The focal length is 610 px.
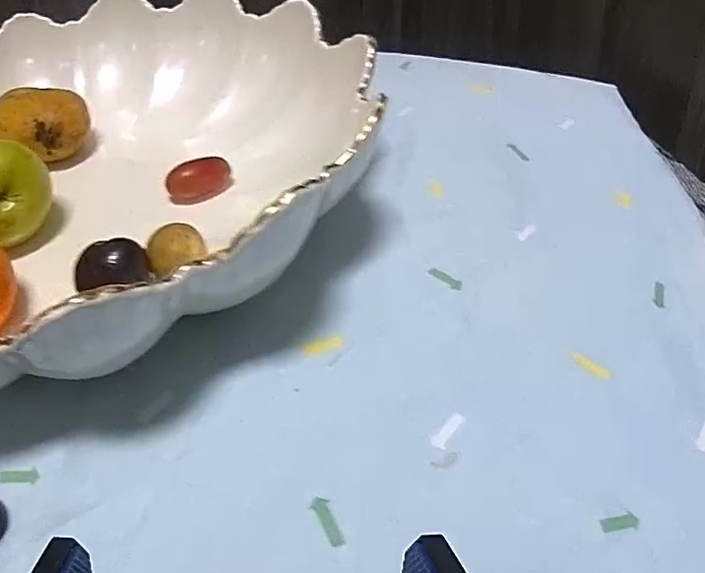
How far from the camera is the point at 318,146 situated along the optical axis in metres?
0.25

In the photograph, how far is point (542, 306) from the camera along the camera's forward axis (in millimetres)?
229

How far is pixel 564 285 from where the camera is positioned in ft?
0.78

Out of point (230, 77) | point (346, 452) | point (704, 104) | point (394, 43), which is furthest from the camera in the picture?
point (394, 43)

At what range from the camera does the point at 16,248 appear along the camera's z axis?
0.24 m

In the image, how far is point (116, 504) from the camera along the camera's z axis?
0.16 metres

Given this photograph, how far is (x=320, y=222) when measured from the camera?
10.37 inches

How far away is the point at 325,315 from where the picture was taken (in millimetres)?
224

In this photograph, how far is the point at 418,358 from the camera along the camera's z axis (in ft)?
0.69

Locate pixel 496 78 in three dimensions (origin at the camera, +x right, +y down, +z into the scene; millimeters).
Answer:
(98, -139, 381)

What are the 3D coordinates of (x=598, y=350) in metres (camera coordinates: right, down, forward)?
(0.092, 0.020, 0.214)

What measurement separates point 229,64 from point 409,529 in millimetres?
249

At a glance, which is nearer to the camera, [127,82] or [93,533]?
[93,533]

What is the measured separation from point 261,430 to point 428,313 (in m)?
0.08

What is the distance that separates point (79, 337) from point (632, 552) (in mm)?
167

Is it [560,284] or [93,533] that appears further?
[560,284]

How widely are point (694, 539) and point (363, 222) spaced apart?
18.0cm

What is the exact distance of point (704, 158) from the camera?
1.188ft

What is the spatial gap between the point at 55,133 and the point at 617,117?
315 millimetres

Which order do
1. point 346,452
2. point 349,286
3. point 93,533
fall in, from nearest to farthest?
point 93,533
point 346,452
point 349,286

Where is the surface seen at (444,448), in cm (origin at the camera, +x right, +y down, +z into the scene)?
(2.9, 4.9, 18.3)

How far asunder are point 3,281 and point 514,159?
0.805ft

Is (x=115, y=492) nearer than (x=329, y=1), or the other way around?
(x=115, y=492)
